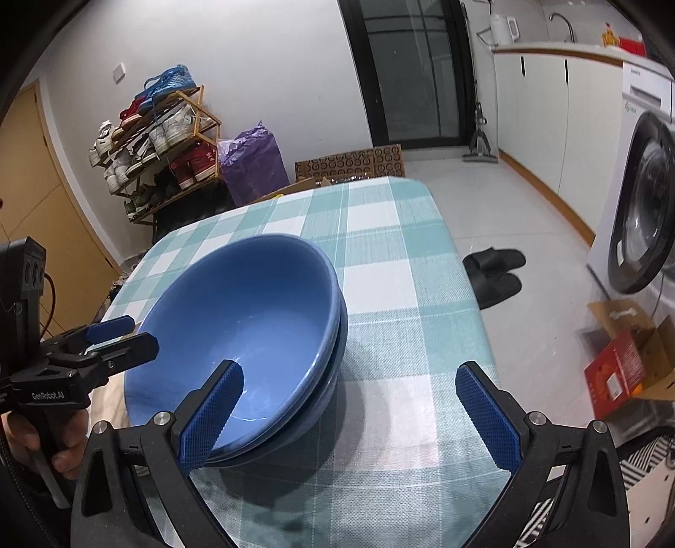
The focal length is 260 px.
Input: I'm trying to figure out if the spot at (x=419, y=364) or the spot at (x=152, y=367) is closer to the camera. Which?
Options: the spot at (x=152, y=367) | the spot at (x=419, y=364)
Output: the spot at (x=152, y=367)
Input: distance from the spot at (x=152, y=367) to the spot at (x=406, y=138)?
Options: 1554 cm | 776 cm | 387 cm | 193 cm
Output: 193 cm
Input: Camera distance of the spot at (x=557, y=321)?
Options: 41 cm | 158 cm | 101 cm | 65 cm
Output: 65 cm
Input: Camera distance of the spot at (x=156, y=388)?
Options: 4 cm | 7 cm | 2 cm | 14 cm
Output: 14 cm
